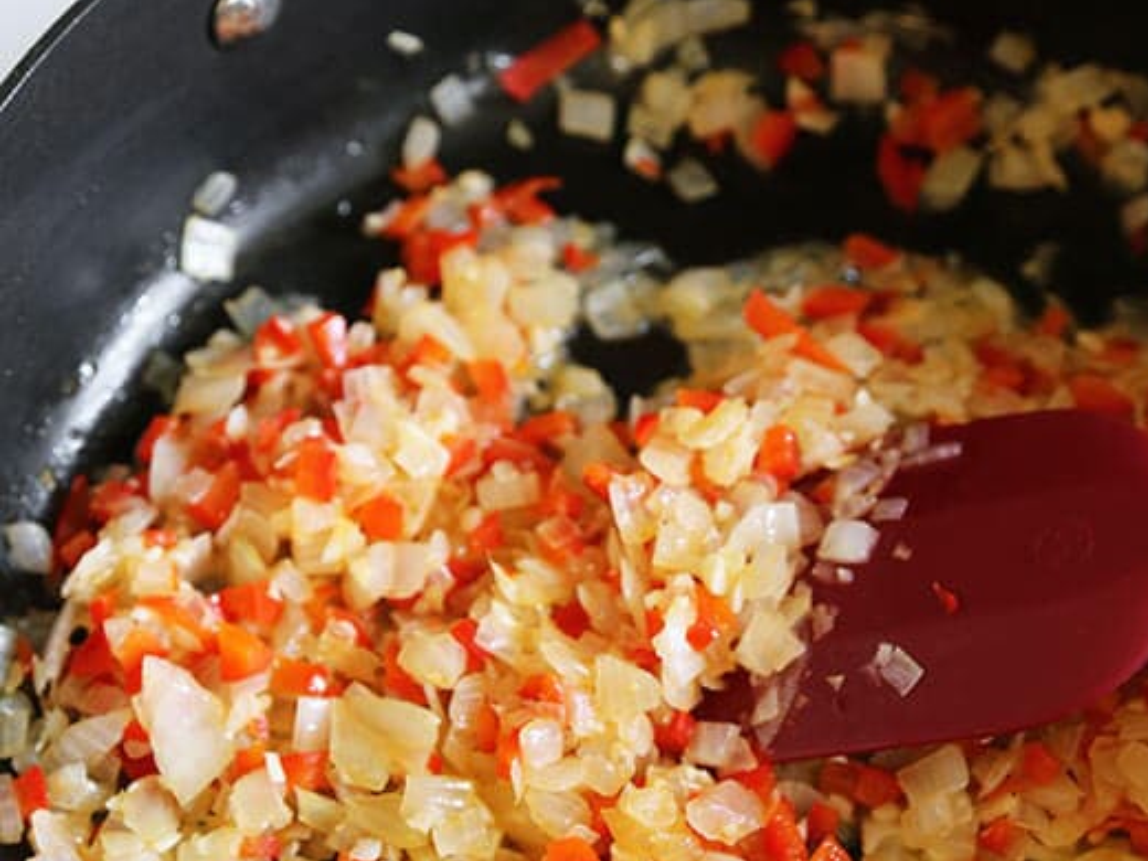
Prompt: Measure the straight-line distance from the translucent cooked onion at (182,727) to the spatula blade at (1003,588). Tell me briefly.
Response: 13.9 centimeters or so.

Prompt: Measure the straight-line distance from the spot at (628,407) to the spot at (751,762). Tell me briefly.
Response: 8.6 centimeters or so.

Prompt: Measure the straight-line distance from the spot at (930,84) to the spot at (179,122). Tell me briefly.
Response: 14.4 centimeters or so.

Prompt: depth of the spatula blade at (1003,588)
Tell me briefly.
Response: Estimated at 56.3 centimeters.

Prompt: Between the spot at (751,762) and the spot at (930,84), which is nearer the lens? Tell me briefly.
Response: The spot at (751,762).

